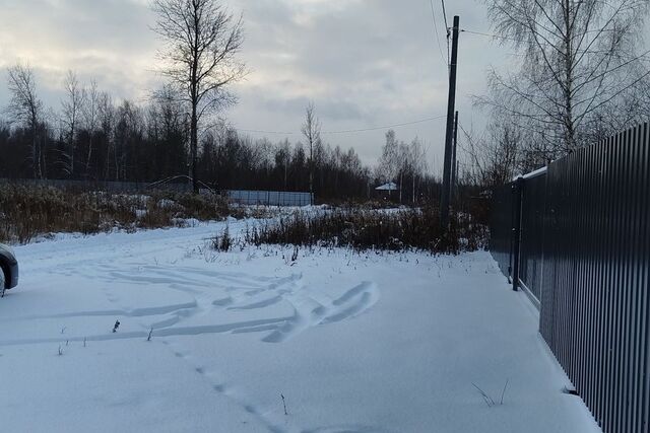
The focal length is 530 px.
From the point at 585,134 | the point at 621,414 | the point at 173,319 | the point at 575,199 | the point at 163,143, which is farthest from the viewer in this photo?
the point at 163,143

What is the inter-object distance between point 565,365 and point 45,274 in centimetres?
782

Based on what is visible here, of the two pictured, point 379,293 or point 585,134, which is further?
point 585,134

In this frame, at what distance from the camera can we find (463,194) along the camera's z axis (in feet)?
68.1

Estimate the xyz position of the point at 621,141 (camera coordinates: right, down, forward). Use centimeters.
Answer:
(171, -43, 306)

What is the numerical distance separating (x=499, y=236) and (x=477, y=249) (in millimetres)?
3756

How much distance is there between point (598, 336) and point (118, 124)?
71.7 metres

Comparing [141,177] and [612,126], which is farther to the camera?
[141,177]

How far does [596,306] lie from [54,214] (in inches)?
668

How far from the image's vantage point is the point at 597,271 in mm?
3445

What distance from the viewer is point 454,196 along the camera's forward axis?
23031 millimetres

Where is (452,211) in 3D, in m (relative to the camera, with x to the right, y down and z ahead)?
(4.37, -0.17, 18.23)

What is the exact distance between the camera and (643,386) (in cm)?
251

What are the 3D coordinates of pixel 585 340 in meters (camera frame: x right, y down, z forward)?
(1.82, 0.86, 3.71)

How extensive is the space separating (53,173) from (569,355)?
222ft

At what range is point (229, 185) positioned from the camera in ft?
220

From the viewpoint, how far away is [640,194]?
2.67m

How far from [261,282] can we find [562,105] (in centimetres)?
1368

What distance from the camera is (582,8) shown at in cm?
1789

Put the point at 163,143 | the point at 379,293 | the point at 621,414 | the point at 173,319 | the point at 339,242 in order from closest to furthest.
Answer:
the point at 621,414 → the point at 173,319 → the point at 379,293 → the point at 339,242 → the point at 163,143

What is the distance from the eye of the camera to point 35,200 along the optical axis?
56.6ft

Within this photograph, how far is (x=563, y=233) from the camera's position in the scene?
4.63 metres

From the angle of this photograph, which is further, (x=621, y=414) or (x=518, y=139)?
(x=518, y=139)
